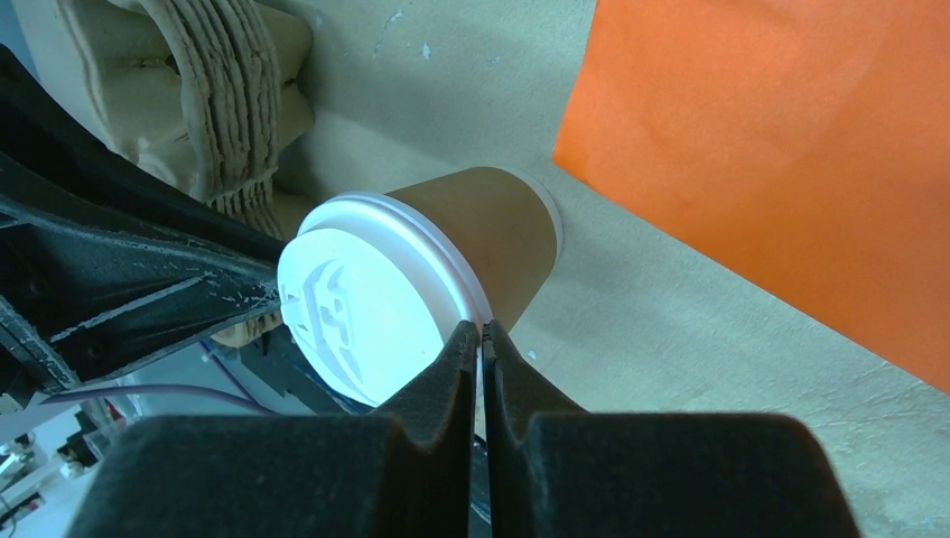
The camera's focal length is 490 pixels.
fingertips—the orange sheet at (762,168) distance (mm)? 88
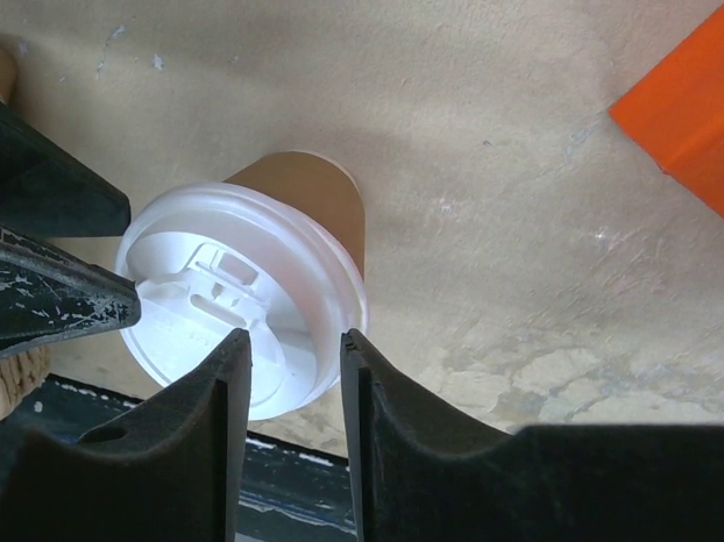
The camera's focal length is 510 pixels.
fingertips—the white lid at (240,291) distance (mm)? 21
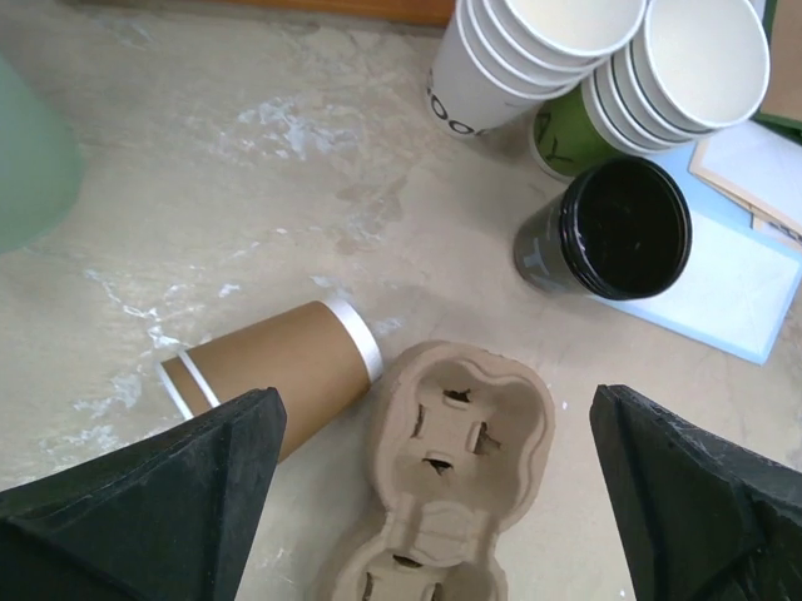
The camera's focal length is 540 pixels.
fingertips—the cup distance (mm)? 164
